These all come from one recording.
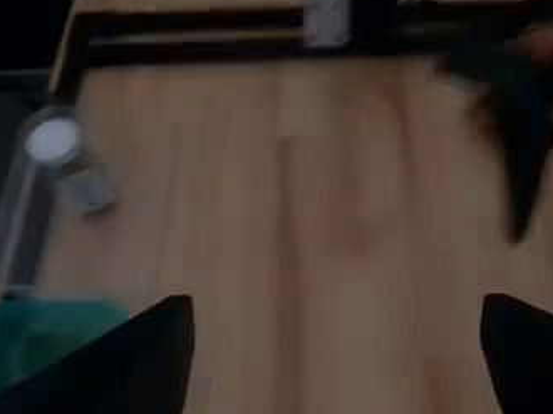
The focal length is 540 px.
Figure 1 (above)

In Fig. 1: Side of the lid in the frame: left.
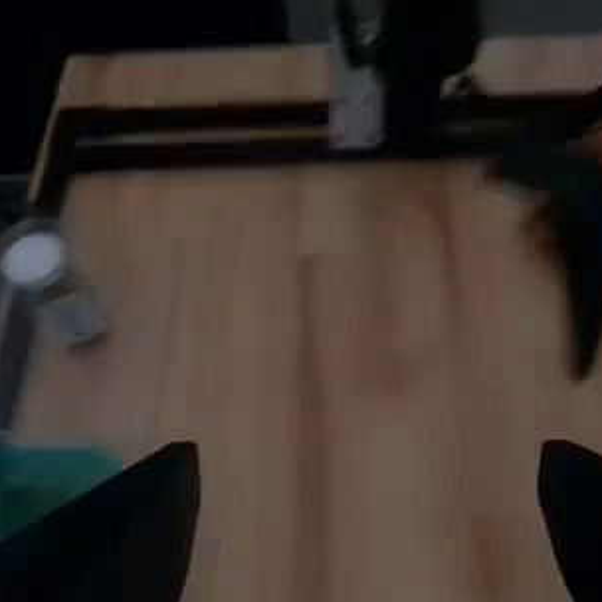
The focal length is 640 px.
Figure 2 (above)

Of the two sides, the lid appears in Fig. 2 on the left.
